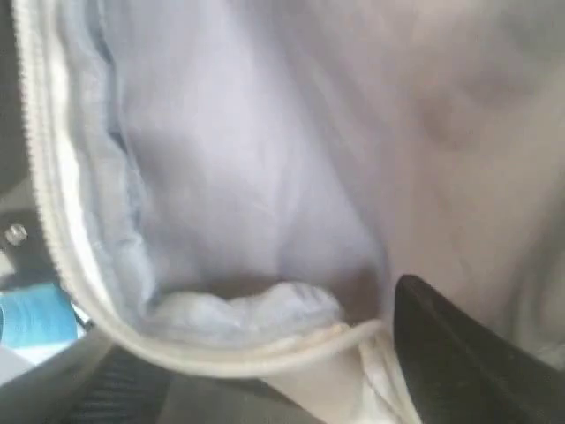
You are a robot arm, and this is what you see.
Input: From where this photo was taken, how far away is the point at (426, 382)?
Output: Estimated at 8.9 centimetres.
Input: Quick one: depth of the point at (464, 322)?
Output: It's roughly 9.0 centimetres from the lens.
Input: Tell me the distance between the camera and the point at (501, 389).
Output: The camera is 6.7 centimetres from the point at (501, 389).
Input: Depth to the point at (392, 373), please.
Output: Its depth is about 11.1 centimetres.
Input: Measure how far the point at (146, 387) and the point at (392, 373) are from each other.
Output: Straight line: 6.0 centimetres.
